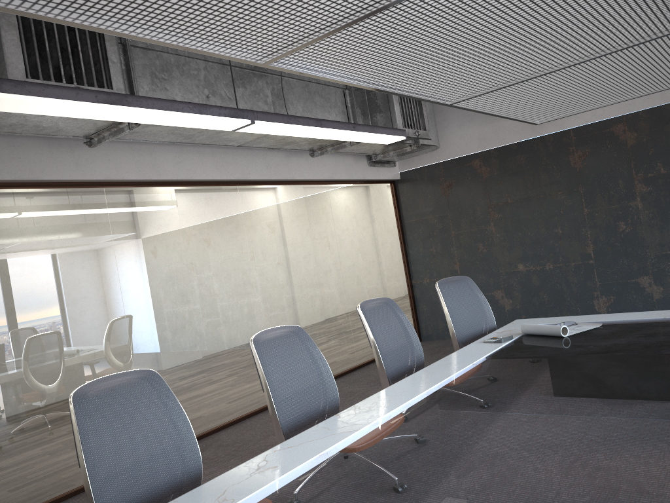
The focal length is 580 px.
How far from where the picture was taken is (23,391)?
4284 mm

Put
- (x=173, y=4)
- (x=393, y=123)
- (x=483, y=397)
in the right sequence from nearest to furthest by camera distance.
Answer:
(x=173, y=4)
(x=483, y=397)
(x=393, y=123)

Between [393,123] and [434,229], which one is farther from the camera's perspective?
[434,229]

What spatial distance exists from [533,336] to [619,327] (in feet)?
1.71

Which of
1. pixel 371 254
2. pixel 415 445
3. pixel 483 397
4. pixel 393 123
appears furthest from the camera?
pixel 371 254

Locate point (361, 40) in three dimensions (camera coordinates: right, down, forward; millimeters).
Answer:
(105, -830, 2290)

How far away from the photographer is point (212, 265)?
5.82 m

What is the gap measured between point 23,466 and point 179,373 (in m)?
1.47

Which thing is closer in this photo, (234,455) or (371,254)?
(234,455)

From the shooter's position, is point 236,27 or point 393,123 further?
point 393,123

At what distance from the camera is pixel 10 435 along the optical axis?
4.18 meters

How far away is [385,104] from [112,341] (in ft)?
12.0

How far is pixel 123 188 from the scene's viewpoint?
5.16 meters

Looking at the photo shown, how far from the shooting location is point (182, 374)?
17.6 ft

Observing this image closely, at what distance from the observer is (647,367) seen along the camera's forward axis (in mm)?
2679

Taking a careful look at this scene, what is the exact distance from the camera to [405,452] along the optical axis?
2.11m

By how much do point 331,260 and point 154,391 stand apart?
195 inches

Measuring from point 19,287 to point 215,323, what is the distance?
6.19 ft

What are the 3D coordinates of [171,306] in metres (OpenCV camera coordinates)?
(-1.52, 0.51, 5.38)

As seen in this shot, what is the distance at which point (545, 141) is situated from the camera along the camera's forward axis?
7299 millimetres

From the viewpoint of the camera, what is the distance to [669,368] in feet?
8.57

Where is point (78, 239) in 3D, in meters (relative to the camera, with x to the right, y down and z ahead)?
(-2.11, -0.10, 4.77)

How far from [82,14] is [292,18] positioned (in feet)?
2.16
